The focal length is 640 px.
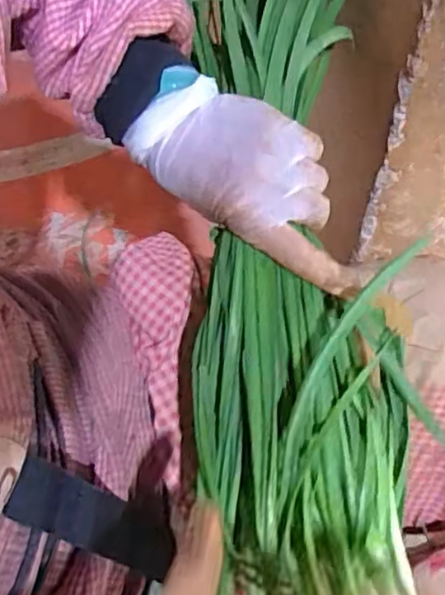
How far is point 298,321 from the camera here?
14.11 inches

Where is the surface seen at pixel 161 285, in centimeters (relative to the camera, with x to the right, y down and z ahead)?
(-4.4, -1.0, 46.5)

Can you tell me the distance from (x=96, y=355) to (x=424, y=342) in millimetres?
224

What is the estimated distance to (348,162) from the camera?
19.34 inches

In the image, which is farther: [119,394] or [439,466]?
[439,466]

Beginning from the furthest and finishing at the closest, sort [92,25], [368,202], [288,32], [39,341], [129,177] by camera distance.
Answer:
[129,177] > [368,202] > [39,341] > [288,32] > [92,25]

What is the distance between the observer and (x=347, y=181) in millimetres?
498

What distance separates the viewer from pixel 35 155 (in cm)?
104.0

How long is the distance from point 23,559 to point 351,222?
0.33 m

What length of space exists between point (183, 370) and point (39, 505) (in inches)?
5.45

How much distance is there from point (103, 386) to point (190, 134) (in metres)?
0.19

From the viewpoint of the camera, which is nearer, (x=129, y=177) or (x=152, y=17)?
(x=152, y=17)

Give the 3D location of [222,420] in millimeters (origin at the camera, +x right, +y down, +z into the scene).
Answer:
(0, 67, 370)

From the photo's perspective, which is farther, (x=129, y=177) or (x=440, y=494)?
(x=129, y=177)

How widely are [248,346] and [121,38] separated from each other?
7.27 inches

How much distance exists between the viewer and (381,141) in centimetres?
44.1

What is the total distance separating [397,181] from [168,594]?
1.044 ft

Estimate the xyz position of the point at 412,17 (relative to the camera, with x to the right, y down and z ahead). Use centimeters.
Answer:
(11.1, -16.2, 35.4)

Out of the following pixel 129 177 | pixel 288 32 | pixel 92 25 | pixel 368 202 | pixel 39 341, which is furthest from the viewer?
pixel 129 177

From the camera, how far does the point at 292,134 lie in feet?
1.14

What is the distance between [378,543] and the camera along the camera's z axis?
1.167ft

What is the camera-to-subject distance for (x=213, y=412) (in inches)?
14.69

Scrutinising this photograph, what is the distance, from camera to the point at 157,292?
0.46 meters
